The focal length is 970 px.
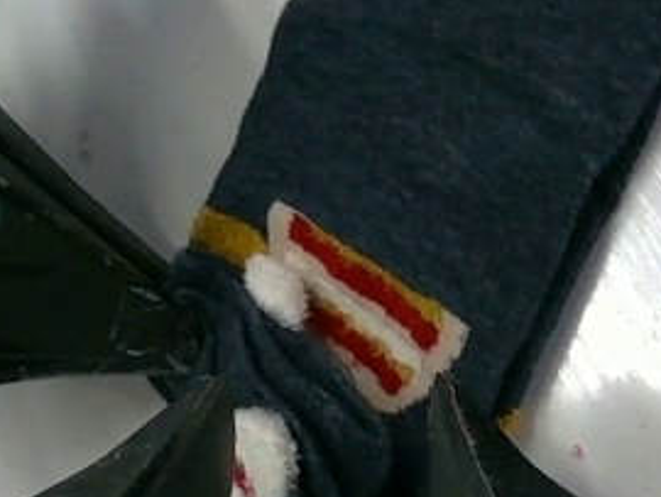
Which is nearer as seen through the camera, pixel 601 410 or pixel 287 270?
pixel 601 410

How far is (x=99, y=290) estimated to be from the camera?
197 millimetres

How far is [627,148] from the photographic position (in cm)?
16.2

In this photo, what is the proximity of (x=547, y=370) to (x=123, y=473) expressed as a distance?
91 mm

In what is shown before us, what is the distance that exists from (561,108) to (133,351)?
0.100 m

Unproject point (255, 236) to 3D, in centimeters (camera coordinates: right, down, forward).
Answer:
(-1.5, -0.2, 20.1)

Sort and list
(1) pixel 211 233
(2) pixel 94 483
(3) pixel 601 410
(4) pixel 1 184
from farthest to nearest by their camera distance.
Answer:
(1) pixel 211 233 → (4) pixel 1 184 → (3) pixel 601 410 → (2) pixel 94 483

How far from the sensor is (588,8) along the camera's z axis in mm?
164

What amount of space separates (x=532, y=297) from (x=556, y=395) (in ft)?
0.065

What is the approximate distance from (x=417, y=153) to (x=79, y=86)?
113 mm

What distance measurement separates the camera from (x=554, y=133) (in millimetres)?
164

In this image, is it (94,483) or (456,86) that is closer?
(94,483)

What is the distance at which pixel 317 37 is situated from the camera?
0.196 meters

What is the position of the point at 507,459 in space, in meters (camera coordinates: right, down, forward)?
(0.020, 0.024, 0.108)

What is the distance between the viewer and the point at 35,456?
25.1 centimetres

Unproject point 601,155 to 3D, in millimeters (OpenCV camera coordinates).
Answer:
(45, -15, 159)

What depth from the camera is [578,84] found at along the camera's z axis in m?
0.163

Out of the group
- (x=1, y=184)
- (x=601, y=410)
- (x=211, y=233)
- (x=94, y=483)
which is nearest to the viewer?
(x=94, y=483)

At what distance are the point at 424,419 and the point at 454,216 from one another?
0.122ft

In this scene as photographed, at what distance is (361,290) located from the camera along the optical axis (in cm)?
18.4

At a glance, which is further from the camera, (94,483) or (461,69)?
(461,69)

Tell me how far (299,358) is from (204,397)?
1.97 inches

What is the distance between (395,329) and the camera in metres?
0.179
